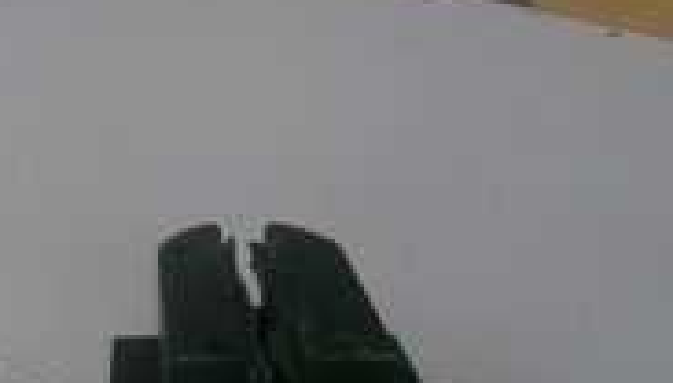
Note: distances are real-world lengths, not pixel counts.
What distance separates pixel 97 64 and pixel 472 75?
0.351 ft

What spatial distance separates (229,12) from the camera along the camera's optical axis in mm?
250

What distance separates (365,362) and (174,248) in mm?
33

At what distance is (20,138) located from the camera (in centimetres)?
21.1

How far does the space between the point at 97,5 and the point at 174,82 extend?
0.049 meters

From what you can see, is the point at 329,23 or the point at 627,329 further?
the point at 329,23

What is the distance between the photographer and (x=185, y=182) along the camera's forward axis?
20.2cm

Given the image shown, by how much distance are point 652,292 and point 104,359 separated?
0.118m

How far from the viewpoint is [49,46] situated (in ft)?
0.784

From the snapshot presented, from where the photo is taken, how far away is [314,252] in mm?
101

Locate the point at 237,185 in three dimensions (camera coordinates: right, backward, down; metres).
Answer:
(-0.026, -0.202, -0.001)

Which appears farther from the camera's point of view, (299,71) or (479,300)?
(299,71)

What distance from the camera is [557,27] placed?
247 millimetres

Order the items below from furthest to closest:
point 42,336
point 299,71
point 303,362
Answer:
point 299,71 > point 42,336 > point 303,362

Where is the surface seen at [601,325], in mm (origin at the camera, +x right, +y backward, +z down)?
(54, -179, 28)

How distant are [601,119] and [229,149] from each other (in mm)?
94

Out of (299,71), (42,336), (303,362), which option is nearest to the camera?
(303,362)

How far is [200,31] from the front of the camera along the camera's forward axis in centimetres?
24.4

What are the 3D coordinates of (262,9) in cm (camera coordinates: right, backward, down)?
(-2.4, -25.2, -5.6)

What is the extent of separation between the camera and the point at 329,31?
0.802 feet

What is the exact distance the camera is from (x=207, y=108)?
22.1 centimetres

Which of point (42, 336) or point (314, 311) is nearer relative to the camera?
point (314, 311)

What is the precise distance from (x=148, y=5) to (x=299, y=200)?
0.096 m
